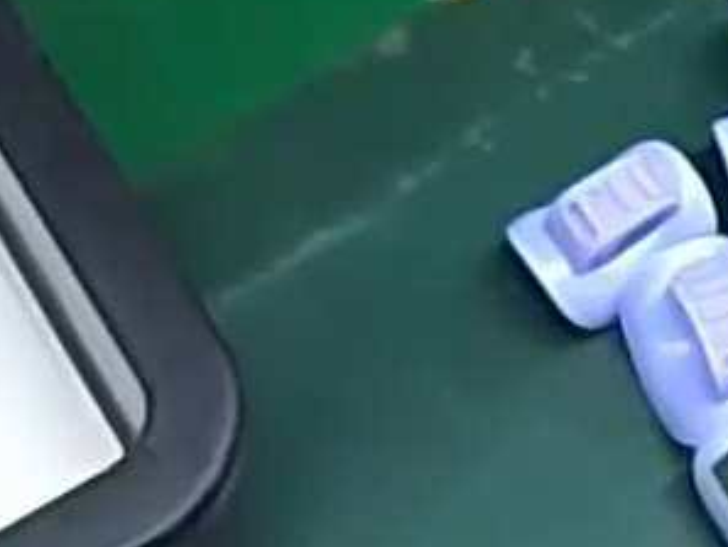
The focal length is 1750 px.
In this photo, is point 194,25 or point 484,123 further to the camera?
point 194,25

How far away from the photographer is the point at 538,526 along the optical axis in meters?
0.369

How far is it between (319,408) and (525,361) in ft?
0.150

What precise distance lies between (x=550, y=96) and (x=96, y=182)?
12.8 cm

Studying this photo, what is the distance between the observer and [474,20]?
41.7 centimetres

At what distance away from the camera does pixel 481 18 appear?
417 mm

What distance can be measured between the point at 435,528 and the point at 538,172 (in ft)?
0.278

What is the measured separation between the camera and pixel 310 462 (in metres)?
0.379

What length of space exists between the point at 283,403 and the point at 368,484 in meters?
0.026

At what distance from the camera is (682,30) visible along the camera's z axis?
1.353ft

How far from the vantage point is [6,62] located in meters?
0.328

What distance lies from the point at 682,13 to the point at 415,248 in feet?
0.295

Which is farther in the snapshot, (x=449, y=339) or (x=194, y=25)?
(x=194, y=25)

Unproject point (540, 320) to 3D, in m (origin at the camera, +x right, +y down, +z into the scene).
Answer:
(0.039, 0.010, 0.381)

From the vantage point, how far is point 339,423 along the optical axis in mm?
381

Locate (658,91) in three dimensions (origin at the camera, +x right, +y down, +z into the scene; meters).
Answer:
(0.069, -0.042, 0.405)

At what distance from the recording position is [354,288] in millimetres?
390

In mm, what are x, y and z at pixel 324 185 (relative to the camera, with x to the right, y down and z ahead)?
(-9, -20, 400)

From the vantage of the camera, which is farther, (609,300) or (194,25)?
(194,25)

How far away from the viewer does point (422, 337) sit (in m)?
0.385

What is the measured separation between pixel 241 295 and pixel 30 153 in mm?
78
